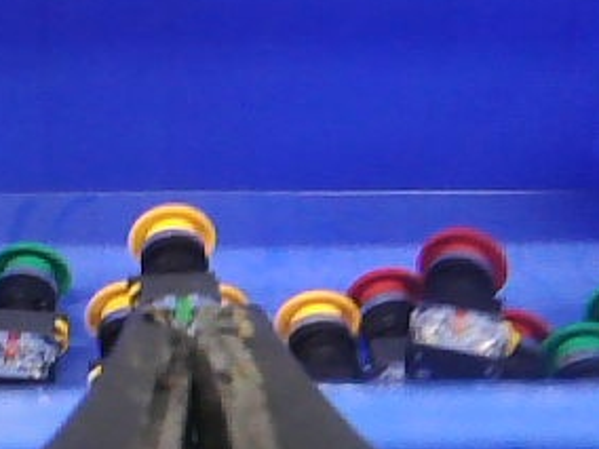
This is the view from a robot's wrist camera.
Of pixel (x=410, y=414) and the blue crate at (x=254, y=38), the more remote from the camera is the blue crate at (x=254, y=38).
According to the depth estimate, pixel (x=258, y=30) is 51.4 centimeters from the camera.
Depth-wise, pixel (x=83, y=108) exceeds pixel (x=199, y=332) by 40.1 centimeters.
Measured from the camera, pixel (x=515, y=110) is 56.5 centimeters away.
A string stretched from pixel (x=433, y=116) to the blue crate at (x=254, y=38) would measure 10.9 centimeters.
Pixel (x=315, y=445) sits 9.5 centimeters from the camera.
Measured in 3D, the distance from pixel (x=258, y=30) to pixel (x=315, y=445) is 43.6 centimeters.
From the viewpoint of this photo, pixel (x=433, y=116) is 56.0 centimeters away.
